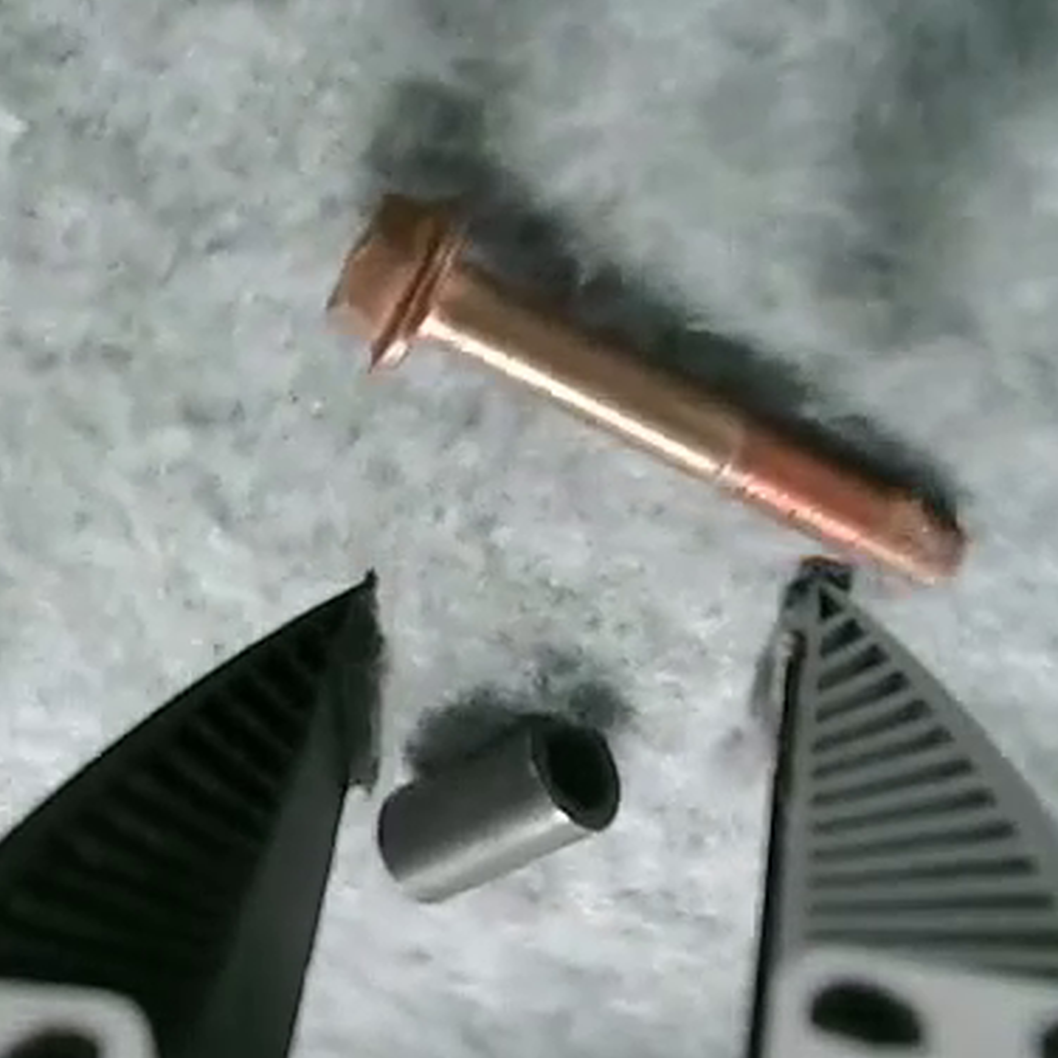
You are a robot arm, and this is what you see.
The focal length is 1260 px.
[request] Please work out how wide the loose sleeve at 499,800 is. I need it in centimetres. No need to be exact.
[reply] My estimate is 2 centimetres.
